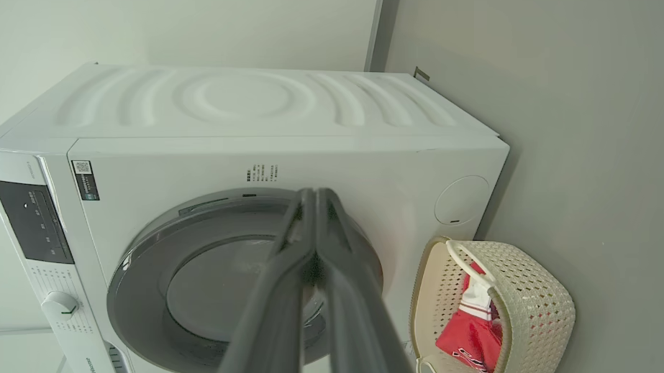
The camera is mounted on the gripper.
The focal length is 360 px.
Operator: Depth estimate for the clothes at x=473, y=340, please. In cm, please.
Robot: 56.7 centimetres.
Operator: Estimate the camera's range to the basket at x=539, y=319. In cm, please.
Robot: 45.8 centimetres.
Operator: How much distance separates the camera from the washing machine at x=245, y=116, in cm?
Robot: 57.1 centimetres.
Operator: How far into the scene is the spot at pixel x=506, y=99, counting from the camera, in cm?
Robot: 62.0 centimetres.
